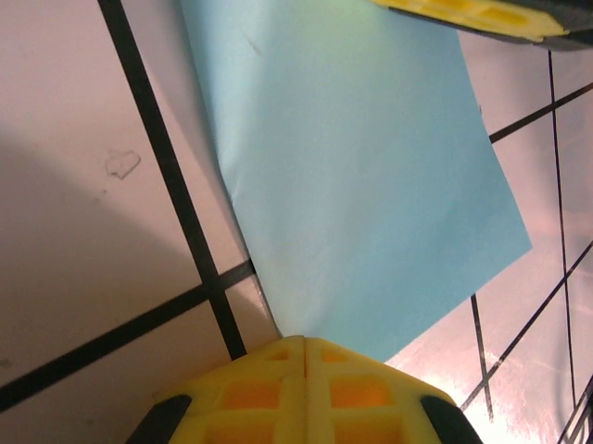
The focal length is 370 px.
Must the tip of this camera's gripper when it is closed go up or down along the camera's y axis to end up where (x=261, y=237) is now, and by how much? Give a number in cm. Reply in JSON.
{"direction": "up", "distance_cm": 3.1}

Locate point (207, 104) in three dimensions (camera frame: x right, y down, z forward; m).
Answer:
(-0.018, -0.025, 0.077)

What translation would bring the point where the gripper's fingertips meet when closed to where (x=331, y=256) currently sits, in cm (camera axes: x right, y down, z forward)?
(0.9, -2.5, 0.7)

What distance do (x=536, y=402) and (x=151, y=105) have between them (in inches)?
9.39

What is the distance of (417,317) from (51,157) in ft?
0.38

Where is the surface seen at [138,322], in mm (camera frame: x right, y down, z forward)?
(-30, 19, 71)

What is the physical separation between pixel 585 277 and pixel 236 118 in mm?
262

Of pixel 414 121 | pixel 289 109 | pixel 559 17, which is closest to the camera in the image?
pixel 559 17

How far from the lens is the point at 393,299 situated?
0.387 feet

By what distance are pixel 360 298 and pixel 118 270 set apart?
68 millimetres

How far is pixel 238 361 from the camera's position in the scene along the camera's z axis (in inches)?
3.08

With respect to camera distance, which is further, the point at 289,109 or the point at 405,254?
the point at 405,254

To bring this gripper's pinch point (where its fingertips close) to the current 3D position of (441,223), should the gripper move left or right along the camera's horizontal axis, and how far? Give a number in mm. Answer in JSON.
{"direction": "right", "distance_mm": 52}

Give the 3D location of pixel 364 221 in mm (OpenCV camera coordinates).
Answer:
(20, -1, 108)

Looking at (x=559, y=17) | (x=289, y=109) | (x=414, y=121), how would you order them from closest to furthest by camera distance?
(x=559, y=17), (x=289, y=109), (x=414, y=121)

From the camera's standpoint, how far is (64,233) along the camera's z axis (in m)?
0.06

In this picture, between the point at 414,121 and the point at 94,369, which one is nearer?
the point at 94,369

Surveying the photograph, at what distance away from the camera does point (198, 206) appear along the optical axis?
0.253ft

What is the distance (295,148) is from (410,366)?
0.284 ft

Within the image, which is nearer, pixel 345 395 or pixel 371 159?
pixel 345 395

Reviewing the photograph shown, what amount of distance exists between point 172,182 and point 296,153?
0.03 meters

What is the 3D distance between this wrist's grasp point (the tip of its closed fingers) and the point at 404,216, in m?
0.06

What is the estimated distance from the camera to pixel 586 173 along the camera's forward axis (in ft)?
0.74

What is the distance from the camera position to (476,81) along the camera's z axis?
0.460ft

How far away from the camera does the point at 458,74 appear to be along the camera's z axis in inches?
5.21

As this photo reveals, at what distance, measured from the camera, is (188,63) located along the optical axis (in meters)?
0.07

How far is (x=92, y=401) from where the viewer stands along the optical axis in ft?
0.22
